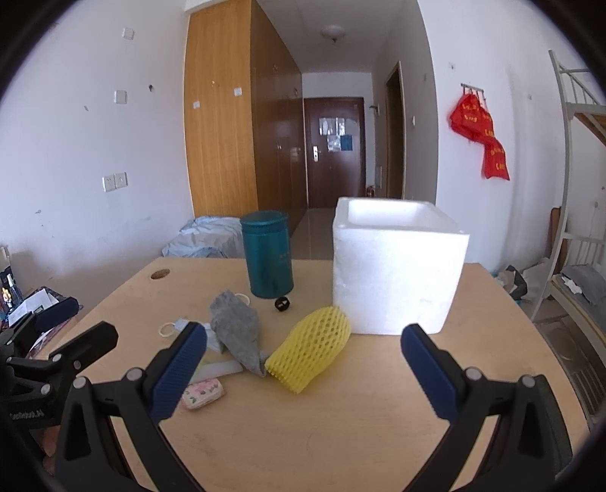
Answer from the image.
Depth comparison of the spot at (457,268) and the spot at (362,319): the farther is the spot at (362,319).
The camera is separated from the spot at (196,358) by 0.3 feet.
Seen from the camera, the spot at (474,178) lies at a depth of 3.9 feet.
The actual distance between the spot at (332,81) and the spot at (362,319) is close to 13.5 feet.
